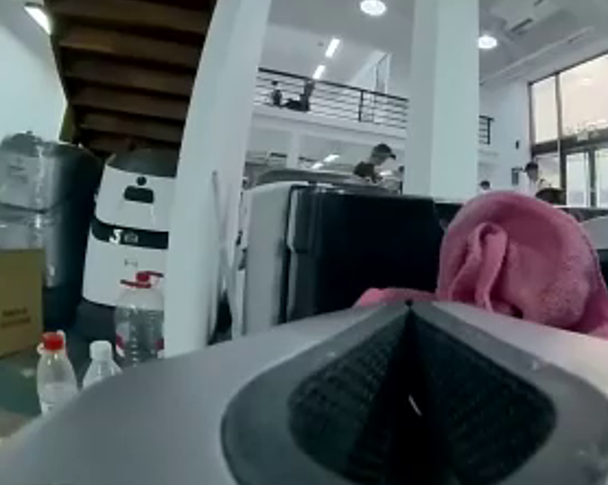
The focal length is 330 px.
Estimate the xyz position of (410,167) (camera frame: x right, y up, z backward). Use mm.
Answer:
(437, 306, -1310)

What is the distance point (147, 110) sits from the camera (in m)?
2.60

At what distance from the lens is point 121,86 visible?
2432 millimetres

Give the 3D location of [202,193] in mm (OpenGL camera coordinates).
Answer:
(-393, 175, -1300)

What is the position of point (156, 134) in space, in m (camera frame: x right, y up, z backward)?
(-1.324, 0.866, -2.816)

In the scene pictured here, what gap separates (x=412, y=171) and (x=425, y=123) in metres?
0.22

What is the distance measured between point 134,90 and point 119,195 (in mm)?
1252

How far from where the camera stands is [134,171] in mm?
1836

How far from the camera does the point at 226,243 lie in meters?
1.54

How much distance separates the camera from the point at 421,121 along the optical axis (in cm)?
120.5

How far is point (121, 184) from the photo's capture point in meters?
1.83

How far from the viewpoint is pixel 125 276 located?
1852 millimetres

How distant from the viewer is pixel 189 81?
2.41m

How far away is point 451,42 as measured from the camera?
105.9 cm
